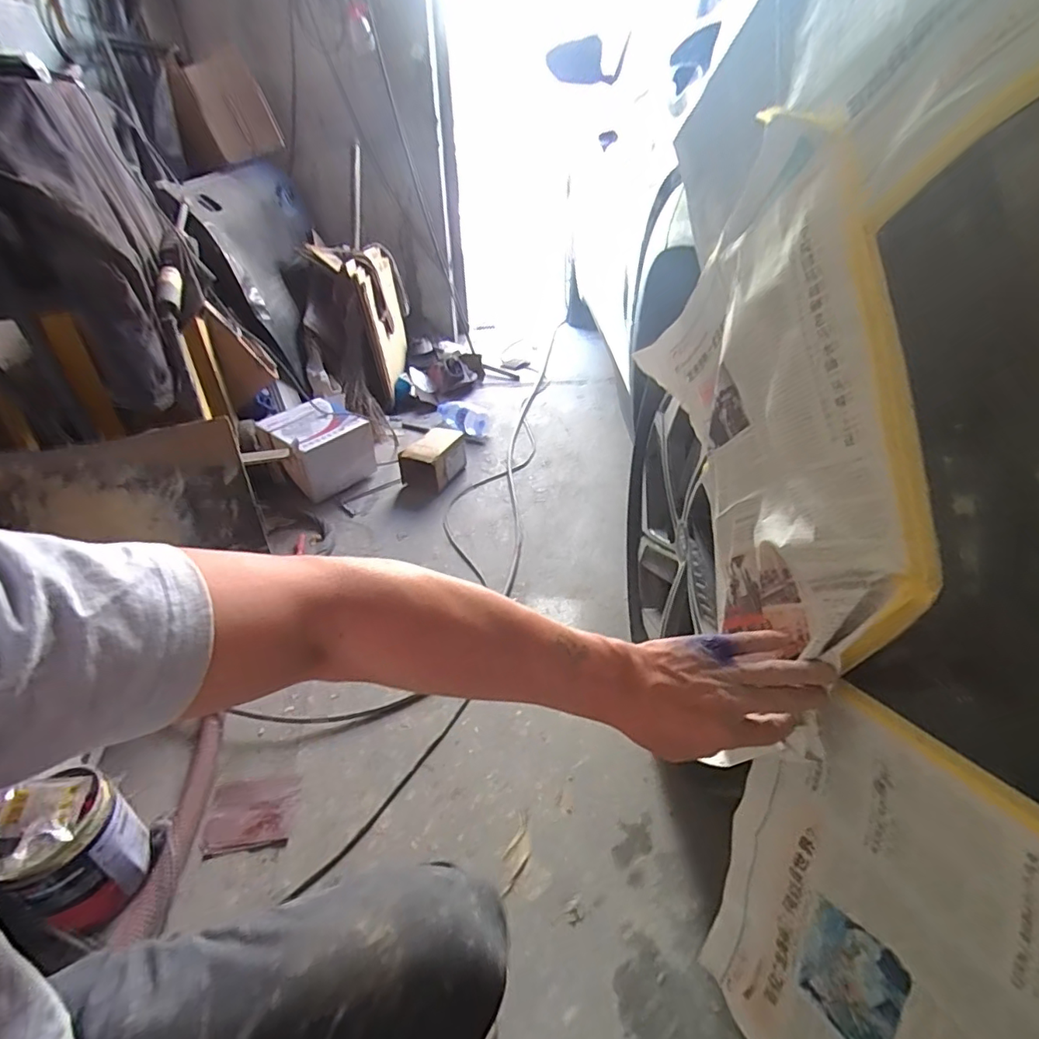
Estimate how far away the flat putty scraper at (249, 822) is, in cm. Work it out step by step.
Edge pixels: (203, 857), (298, 779)
Actual size ≈ 20.1 cm
Size in pixels = √((298 - 203)² + (857 - 779)²) = 123 px
Focal length ≈ 550 px
Distance from the camera = focal length × actual size / size in pixels = 550 × 20.1 / 123 = 89.9 cm
